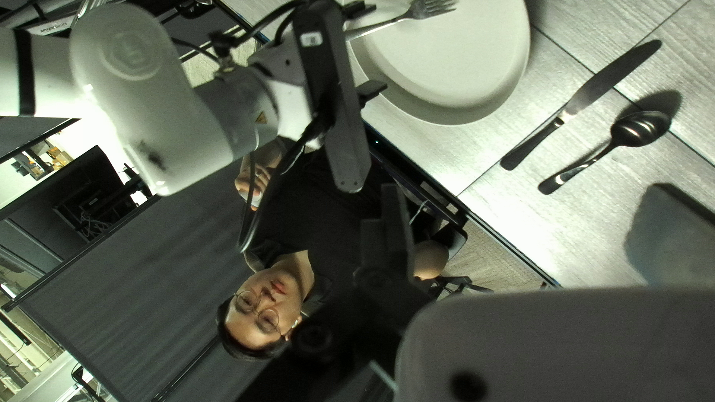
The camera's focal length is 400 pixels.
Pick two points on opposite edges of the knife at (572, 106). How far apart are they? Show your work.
Actual size ≈ 22.9 cm
Endpoints: (501, 165), (653, 40)
Size in the image = √((653 - 501)² + (165 - 40)²) = 197 px
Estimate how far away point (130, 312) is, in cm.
106.2
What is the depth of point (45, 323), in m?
1.010
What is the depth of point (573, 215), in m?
0.552
